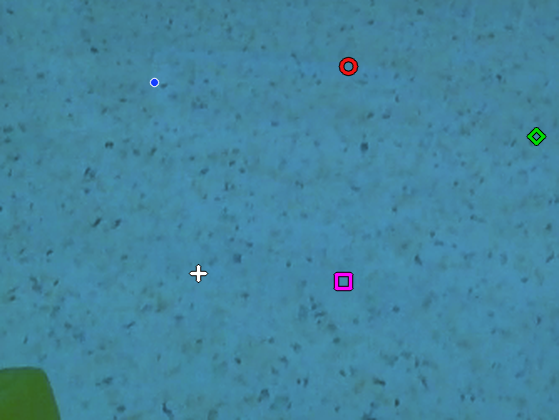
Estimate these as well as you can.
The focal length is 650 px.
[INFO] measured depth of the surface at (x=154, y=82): 29.0 cm
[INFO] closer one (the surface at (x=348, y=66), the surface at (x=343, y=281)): The surface at (x=343, y=281)
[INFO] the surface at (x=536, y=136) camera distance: 25.4 cm
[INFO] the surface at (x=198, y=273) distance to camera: 22.0 cm
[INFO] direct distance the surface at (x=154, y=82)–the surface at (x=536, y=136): 16.4 cm
